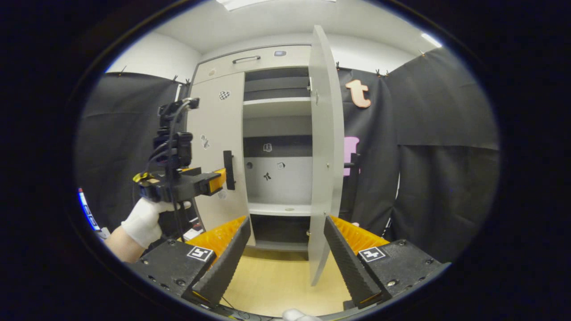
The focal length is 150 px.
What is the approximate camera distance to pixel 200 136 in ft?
1.374

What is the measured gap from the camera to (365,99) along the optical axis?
2.103 feet

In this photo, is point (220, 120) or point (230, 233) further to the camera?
point (220, 120)

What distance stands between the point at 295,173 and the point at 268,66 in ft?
1.692

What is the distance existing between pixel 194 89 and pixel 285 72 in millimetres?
355

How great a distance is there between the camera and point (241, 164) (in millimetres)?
424

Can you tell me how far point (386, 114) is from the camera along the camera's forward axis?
0.635 meters

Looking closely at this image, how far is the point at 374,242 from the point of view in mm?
73

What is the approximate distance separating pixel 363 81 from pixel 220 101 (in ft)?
2.594

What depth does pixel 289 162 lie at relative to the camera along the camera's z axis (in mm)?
644

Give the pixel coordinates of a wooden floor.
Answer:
(276, 285)

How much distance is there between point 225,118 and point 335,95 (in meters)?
0.367

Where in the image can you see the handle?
(228,170)

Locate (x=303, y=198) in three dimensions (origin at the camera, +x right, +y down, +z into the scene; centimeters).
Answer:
(8.3, 18.6, 66.1)

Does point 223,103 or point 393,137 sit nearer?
point 223,103

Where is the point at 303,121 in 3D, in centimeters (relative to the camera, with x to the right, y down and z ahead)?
(7.5, -21.8, 60.8)

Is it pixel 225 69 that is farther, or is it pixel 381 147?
pixel 381 147

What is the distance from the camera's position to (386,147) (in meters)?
0.663

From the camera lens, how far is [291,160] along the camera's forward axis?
64.2 centimetres
